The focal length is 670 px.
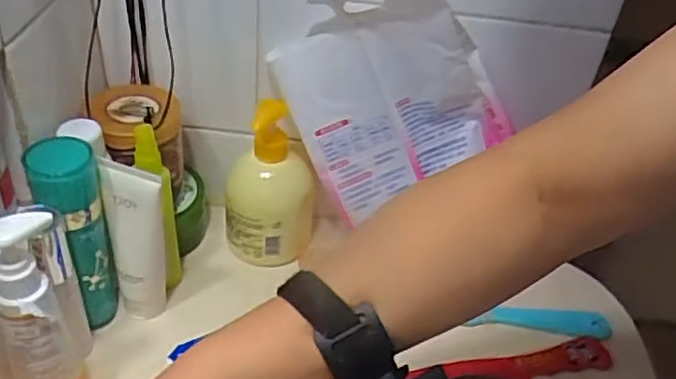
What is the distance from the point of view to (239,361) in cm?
34.6

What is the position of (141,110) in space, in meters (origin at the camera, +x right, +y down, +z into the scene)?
(-0.171, -0.069, 0.583)

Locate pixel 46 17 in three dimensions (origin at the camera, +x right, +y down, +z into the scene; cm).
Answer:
(-23.8, -14.1, 54.6)

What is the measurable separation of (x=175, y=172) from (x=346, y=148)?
0.532ft

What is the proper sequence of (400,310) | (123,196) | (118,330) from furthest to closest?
(118,330) > (123,196) > (400,310)

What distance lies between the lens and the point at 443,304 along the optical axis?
36.4 centimetres

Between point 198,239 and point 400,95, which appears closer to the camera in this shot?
point 400,95

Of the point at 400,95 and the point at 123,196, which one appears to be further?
the point at 400,95

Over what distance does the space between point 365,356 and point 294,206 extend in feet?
1.02

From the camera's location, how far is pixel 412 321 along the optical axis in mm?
362

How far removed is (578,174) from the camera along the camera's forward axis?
1.119 ft

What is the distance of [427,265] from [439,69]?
25.9 centimetres

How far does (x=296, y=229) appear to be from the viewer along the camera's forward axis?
64.7cm

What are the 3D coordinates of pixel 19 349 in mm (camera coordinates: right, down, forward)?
(-218, 109, 457)

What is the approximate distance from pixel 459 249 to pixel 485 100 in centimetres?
27.1

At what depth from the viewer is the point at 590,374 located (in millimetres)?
596

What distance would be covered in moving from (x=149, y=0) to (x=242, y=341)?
352 millimetres

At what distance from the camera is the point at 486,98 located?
59.2 centimetres

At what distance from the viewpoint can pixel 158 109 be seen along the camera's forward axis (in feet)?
1.95

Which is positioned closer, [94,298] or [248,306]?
[94,298]

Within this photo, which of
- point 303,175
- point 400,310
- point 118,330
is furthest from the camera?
point 303,175

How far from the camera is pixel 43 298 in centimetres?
45.3

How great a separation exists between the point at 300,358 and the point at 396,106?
1.020ft
